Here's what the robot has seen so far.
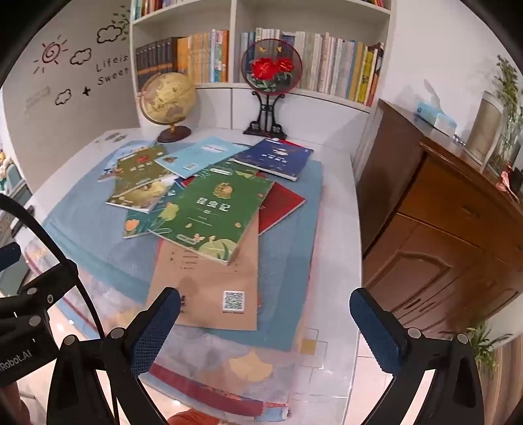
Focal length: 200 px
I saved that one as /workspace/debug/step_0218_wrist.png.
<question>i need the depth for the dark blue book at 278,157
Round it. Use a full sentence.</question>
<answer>Relative to the camera, the dark blue book at 278,157 sits at a depth of 21 inches.</answer>
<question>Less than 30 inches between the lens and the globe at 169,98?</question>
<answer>yes</answer>
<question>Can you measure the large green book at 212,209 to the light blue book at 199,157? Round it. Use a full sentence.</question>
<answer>Taking depth into account, the large green book at 212,209 and the light blue book at 199,157 are 9 inches apart.</answer>
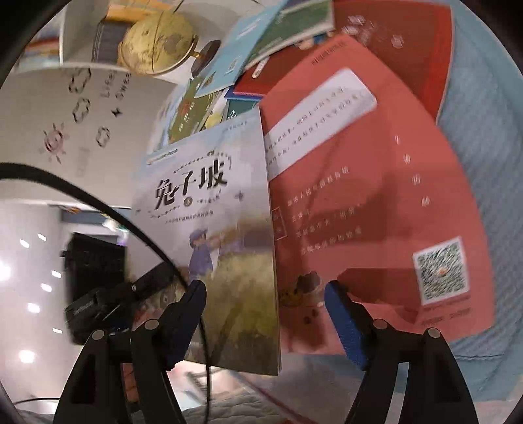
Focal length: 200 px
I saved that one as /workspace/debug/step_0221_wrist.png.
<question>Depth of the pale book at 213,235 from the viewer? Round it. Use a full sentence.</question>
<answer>As far as I can tell, the pale book at 213,235 is 6 inches from the camera.</answer>
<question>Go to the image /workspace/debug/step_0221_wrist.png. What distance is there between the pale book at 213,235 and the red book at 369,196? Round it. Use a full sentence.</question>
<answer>The segment joining the pale book at 213,235 and the red book at 369,196 has a length of 5 inches.</answer>
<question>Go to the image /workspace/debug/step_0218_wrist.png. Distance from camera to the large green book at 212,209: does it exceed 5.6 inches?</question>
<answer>yes</answer>
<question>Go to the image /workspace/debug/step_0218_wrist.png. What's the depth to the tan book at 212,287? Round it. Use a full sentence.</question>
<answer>The camera is separated from the tan book at 212,287 by 11 inches.</answer>
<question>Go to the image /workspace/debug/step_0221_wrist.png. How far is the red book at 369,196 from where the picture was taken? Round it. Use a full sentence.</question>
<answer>Measured from the camera, the red book at 369,196 is 4 inches away.</answer>
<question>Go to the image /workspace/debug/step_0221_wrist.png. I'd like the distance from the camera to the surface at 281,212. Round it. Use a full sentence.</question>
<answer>Relative to the camera, the surface at 281,212 sits at a depth of 6 inches.</answer>
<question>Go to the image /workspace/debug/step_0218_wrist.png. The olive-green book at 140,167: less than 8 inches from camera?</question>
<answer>no</answer>
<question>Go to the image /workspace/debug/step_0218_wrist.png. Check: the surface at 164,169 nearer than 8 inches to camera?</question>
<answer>no</answer>
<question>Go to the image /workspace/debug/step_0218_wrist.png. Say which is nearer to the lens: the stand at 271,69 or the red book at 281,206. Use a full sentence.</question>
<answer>Of the stand at 271,69 and the red book at 281,206, nearest the camera position is the red book.</answer>
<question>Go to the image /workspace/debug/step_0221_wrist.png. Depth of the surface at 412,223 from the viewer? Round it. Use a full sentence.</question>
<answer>The surface at 412,223 has a depth from the camera of 3 inches.</answer>
